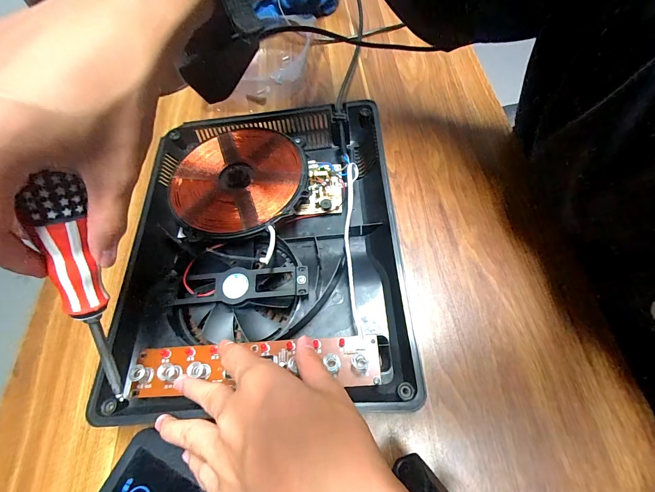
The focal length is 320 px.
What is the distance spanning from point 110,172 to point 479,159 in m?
0.38

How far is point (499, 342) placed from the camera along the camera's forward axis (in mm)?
301

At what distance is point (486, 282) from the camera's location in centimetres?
32.9

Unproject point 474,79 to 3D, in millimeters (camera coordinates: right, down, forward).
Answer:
(210, -238, 461)

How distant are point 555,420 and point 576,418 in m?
0.02

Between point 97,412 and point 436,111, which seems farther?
point 436,111

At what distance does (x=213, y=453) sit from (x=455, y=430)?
19.8cm

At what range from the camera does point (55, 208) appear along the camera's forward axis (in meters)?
0.17

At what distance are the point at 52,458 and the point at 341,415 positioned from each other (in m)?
0.31

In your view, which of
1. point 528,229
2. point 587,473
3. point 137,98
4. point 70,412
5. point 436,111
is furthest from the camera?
point 436,111

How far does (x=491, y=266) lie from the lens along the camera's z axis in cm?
33.5

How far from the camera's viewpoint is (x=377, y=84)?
1.617 feet

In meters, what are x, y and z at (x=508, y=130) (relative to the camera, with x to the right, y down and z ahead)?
(0.228, -0.146, 0.406)

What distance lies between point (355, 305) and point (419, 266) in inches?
3.47

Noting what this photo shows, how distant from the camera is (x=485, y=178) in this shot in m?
0.38

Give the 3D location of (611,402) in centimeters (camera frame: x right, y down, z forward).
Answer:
(23.9, 13.1, 27.1)

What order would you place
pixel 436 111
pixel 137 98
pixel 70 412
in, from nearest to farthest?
1. pixel 137 98
2. pixel 70 412
3. pixel 436 111

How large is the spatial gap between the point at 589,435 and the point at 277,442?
0.881 feet

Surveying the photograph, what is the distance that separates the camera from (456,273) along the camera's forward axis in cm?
33.5

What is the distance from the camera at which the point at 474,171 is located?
39.0 centimetres

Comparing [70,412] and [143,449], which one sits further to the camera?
[70,412]

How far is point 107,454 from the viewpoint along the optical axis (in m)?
0.29
